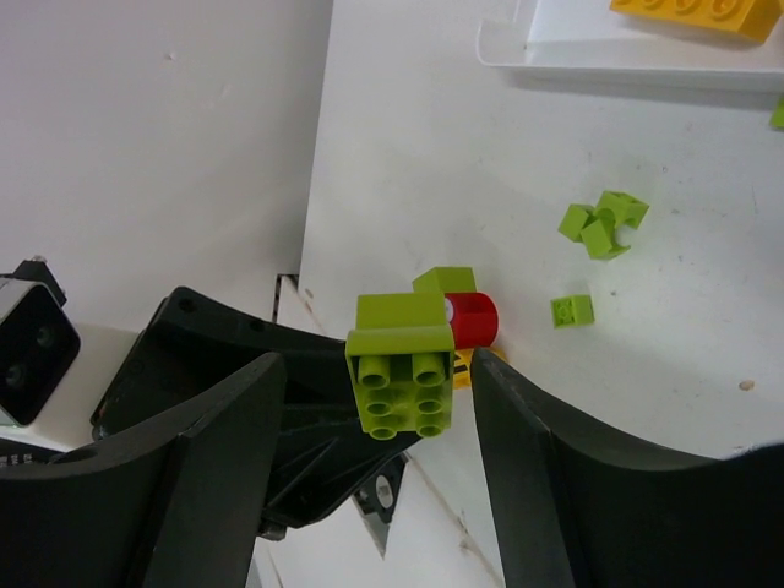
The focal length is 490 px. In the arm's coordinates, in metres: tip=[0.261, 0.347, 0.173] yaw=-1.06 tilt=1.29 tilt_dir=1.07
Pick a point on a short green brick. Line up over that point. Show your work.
Short green brick: at (572, 311)
Spot straight below the gripper: (668, 348)
Error right in the picture ≈ -0.043 m
Error up in the picture ≈ 0.019 m
Picture right, in the arm's axes = (cos(yaw), sin(yaw)) = (cos(-1.06), sin(-1.06)) = (0.489, -0.872)
Picture up, in the arm's axes = (-sin(yaw), cos(yaw)) = (0.872, 0.489)
Move = error right * picture right + error up * picture up = -0.043 * (0.489, -0.872) + 0.019 * (0.872, 0.489) = (-0.004, 0.047) m
New position = tip + move = (0.261, 0.347) + (-0.004, 0.047) = (0.257, 0.394) m
Length of the move = sqrt((-0.004)^2 + 0.047^2) = 0.047 m
Already lined up (within 0.02 m)? 0.047 >= 0.02, so no
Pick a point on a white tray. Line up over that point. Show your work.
White tray: at (556, 39)
Spot straight below the gripper: (668, 348)
Error right in the picture ≈ -0.045 m
Error up in the picture ≈ 0.171 m
Picture right, in the arm's axes = (cos(yaw), sin(yaw)) = (cos(-1.06), sin(-1.06)) = (0.489, -0.872)
Picture up, in the arm's axes = (-sin(yaw), cos(yaw)) = (0.872, 0.489)
Move = error right * picture right + error up * picture up = -0.045 * (0.489, -0.872) + 0.171 * (0.872, 0.489) = (0.127, 0.123) m
New position = tip + move = (0.261, 0.347) + (0.127, 0.123) = (0.388, 0.470) m
Length of the move = sqrt(0.127^2 + 0.123^2) = 0.177 m
Already lined up (within 0.02 m)? 0.177 >= 0.02, so no
